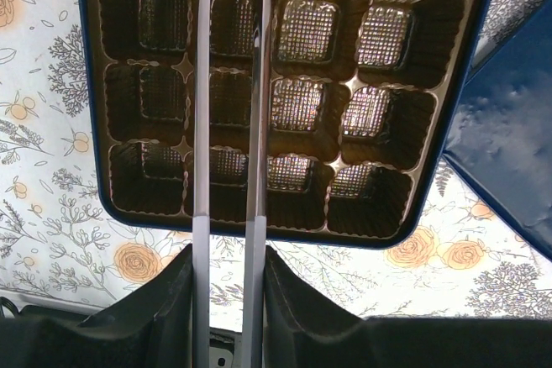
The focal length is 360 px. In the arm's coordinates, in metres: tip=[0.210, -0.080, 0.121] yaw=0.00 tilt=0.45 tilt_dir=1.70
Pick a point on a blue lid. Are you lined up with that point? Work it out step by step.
Blue lid: pixel (517, 151)
Going straight down, the gripper lands at: (241, 168)
Error right in the picture ≈ 0.179 m
Error up in the picture ≈ 0.016 m
Picture right, in the arm's axes = (cos(yaw), sin(yaw)) = (cos(0.00), sin(0.00)) = (1.000, 0.000)
Picture up, in the arm's axes = (-sin(yaw), cos(yaw)) = (0.000, 1.000)
Move = error right × picture right + error up × picture up = 0.179 × (1.000, 0.000) + 0.016 × (0.000, 1.000) = (0.179, 0.016) m
New position = tip + move = (0.210, -0.080) + (0.179, 0.016) = (0.389, -0.064) m
Distance to move = √(0.179² + 0.016²) = 0.180 m
Lined up (within 0.02 m)? 0.180 ≥ 0.02, so no
